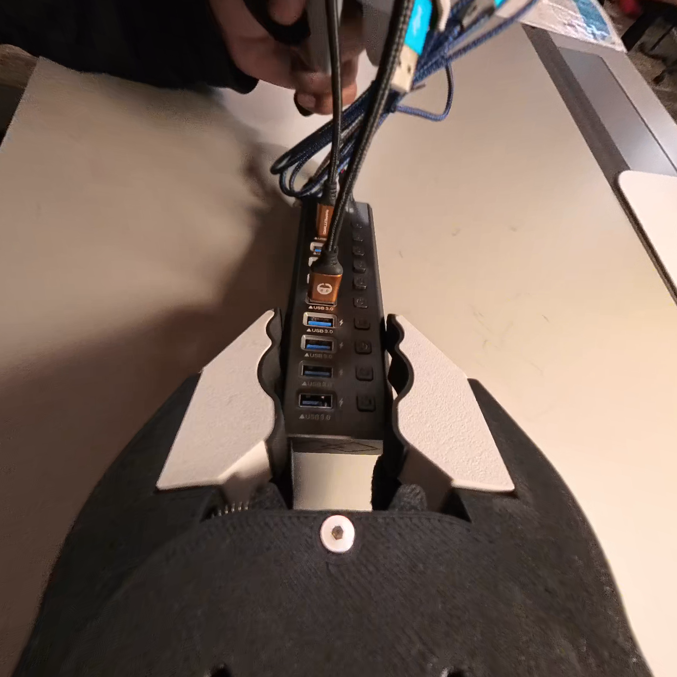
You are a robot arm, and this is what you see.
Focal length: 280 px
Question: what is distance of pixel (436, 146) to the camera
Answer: About 29.4 centimetres

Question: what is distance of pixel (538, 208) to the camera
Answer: About 28.8 centimetres

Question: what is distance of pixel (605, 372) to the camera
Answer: About 23.0 centimetres

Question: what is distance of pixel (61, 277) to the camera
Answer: About 17.8 centimetres

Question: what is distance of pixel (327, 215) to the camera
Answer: About 15.9 centimetres

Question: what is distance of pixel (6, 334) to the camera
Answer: About 16.1 centimetres

